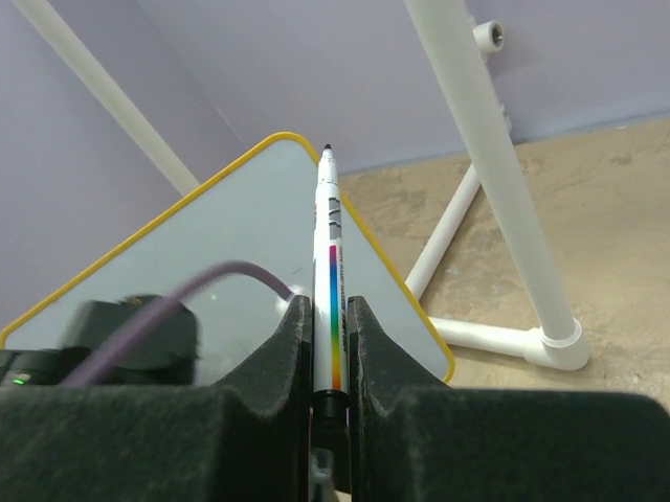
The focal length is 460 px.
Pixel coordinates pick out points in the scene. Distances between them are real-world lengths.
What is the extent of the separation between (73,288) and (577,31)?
0.633 meters

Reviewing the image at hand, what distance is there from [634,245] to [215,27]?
29.36 inches

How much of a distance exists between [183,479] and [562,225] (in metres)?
0.553

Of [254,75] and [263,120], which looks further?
[263,120]

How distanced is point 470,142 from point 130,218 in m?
0.723

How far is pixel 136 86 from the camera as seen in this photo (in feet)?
2.774

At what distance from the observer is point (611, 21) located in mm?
533

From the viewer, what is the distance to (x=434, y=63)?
242mm

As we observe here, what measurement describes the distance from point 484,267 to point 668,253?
0.178 m

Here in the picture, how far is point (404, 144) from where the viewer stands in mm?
816

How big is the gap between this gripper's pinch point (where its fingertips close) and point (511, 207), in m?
0.190

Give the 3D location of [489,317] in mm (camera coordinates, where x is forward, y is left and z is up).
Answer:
(482, -164, -71)

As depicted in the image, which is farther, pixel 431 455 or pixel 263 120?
pixel 263 120

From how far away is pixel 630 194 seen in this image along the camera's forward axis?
0.495 metres

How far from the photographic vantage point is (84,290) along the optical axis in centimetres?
40.4

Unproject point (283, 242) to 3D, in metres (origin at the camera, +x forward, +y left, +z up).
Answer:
(0.395, 0.045, 0.008)

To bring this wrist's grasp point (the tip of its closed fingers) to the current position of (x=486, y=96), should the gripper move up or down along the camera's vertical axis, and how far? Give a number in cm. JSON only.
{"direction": "up", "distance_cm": 11.2}

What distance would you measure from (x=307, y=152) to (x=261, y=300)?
0.136 metres

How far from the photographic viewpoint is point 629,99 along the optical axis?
1.921 feet

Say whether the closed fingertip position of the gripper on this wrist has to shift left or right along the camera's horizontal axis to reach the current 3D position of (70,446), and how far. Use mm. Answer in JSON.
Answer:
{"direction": "left", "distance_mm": 17}

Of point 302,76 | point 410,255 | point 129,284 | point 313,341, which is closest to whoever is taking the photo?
point 313,341

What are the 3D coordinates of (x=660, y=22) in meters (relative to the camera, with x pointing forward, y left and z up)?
(0.513, -0.369, 0.260)

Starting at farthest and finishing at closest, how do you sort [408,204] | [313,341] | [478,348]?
[408,204] → [478,348] → [313,341]

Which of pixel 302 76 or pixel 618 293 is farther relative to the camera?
pixel 302 76

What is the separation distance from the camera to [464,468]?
31mm

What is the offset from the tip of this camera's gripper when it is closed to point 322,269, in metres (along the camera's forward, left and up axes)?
(0.002, 0.003, 0.022)

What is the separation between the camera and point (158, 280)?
0.402 m
